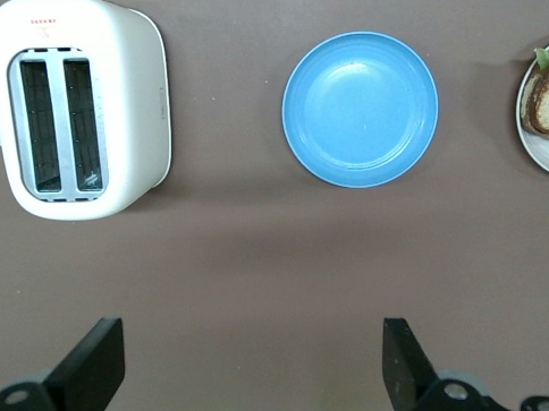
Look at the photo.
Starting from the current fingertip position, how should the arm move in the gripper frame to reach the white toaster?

Left by 20.0 centimeters, up by 7.1 centimeters and forward by 29.9 centimeters.

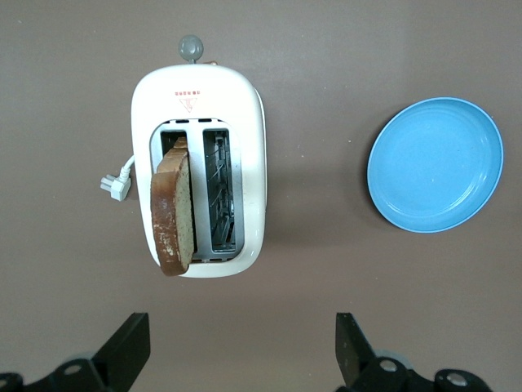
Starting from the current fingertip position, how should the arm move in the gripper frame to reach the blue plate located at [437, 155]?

Right by 27.0 centimeters, up by 10.0 centimeters and forward by 31.6 centimeters.

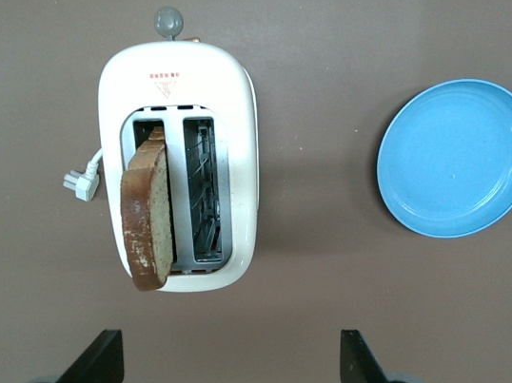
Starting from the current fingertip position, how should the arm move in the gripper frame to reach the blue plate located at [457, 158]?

Right by 26.8 centimeters, up by 8.6 centimeters and forward by 31.5 centimeters.

